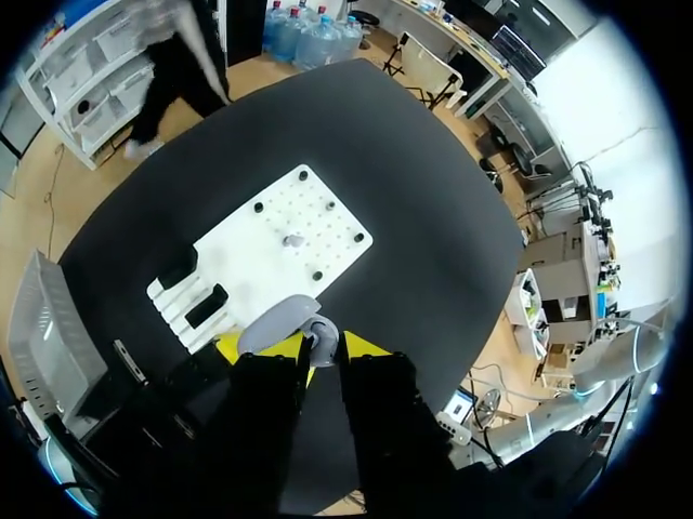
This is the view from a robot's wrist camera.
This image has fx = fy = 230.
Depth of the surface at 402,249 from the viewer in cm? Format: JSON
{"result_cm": 34.9}
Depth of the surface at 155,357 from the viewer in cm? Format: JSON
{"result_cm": 22.1}
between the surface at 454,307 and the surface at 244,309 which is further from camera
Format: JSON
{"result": "surface at 454,307"}
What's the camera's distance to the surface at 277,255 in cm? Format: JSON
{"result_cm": 29.2}
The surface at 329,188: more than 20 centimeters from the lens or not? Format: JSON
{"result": true}
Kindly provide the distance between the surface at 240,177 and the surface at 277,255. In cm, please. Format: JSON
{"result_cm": 13.1}
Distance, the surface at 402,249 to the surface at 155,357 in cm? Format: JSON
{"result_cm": 40.7}
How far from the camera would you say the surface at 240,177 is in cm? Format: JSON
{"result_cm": 30.4}
